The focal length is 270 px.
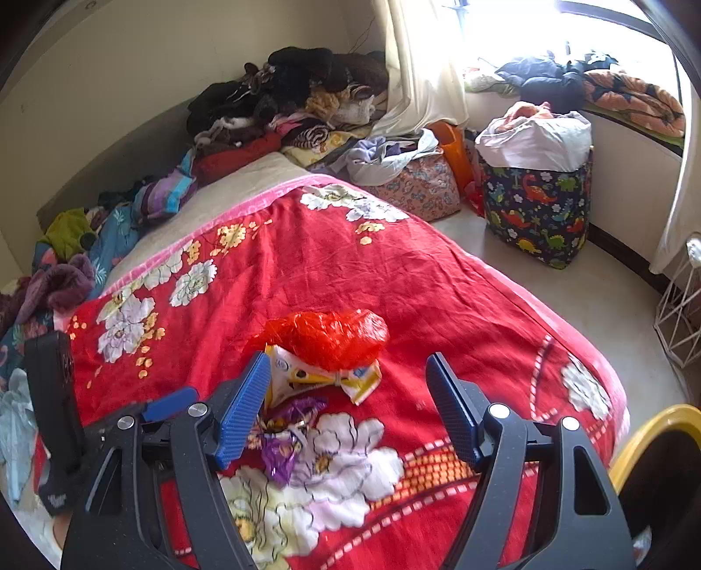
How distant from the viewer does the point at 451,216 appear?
4.374 ft

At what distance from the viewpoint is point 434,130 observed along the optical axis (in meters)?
1.221

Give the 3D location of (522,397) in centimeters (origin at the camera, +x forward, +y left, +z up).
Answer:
(18.2, -14.9, -9.4)

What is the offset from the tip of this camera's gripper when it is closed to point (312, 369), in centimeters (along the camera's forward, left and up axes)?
(8.6, 3.1, -3.1)

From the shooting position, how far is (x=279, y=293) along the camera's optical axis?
34.0cm

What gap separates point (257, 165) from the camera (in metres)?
1.167

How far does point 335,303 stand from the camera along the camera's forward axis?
309mm

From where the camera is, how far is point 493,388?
199mm

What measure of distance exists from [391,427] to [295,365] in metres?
0.096

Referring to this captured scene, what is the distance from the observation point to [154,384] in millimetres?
268

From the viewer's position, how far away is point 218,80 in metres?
1.471

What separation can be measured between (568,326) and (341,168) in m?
1.353

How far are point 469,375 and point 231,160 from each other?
1.462 meters

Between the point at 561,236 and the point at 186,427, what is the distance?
1.171 m

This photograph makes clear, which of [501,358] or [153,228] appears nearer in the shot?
[501,358]

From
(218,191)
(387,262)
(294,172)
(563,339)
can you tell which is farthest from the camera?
(218,191)

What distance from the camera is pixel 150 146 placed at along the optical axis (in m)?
1.391

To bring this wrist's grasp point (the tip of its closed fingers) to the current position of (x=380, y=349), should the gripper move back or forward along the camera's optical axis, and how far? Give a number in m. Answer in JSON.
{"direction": "forward", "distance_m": 0.077}

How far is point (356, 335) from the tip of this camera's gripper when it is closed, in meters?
0.065

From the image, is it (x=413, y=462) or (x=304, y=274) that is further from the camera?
(x=304, y=274)

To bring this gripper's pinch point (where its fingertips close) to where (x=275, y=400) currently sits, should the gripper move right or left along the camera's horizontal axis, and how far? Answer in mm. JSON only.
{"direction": "left", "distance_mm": 70}

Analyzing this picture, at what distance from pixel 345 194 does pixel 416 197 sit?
2.546 feet

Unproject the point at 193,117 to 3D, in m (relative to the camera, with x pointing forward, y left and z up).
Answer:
(1.243, 0.987, 1.085)

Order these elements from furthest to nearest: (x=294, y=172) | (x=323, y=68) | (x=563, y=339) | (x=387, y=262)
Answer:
(x=323, y=68) > (x=294, y=172) > (x=387, y=262) > (x=563, y=339)

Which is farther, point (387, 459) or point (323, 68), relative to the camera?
point (323, 68)

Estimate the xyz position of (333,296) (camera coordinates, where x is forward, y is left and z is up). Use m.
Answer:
(0.317, 0.018, -0.009)

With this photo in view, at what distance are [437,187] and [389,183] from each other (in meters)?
0.257
